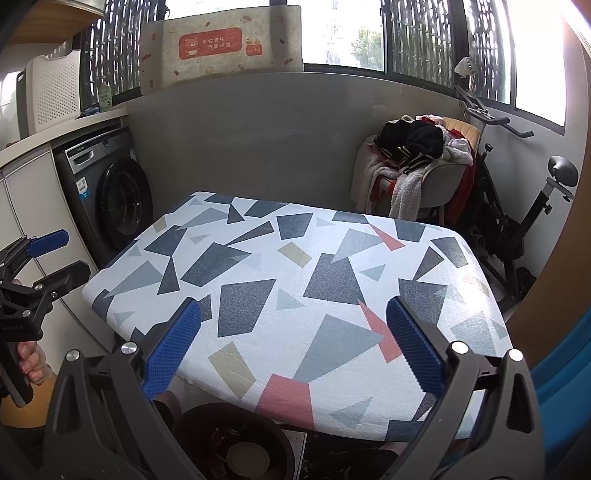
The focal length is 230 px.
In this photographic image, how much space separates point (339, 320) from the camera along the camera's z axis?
0.377 m

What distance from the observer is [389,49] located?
108.3 centimetres

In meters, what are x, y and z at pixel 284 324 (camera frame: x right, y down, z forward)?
(-0.019, 0.142, 0.372)

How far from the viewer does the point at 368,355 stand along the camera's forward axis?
31.4 cm

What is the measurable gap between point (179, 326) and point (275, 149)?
4.233 feet

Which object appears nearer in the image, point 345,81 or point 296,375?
point 296,375

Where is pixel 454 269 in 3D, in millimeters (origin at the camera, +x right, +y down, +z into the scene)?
(379, 73, 455)

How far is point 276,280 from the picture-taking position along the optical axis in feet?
1.514

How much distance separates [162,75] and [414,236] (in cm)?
148.5

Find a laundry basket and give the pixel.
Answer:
(54, 88)

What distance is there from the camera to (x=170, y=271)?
48.0 cm

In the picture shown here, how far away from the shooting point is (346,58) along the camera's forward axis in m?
1.136

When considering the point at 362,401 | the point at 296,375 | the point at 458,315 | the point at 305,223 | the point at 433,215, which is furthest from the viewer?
the point at 433,215

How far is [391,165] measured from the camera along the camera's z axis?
3.631 feet

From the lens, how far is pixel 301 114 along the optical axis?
115.5 cm

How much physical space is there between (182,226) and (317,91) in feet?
3.325

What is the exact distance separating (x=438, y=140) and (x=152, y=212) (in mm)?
1540

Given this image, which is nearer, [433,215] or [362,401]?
[362,401]
